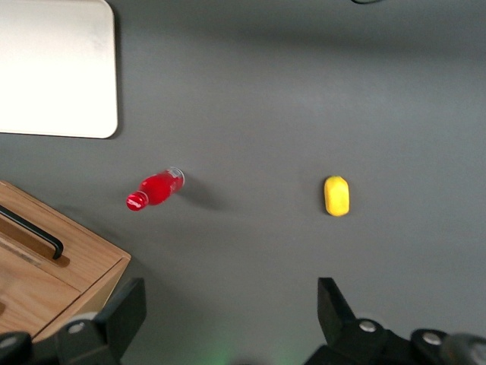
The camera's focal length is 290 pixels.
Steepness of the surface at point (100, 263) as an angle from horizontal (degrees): 89
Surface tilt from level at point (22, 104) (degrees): 1
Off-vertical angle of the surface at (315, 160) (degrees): 90
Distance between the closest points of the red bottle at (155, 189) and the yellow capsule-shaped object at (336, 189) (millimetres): 282
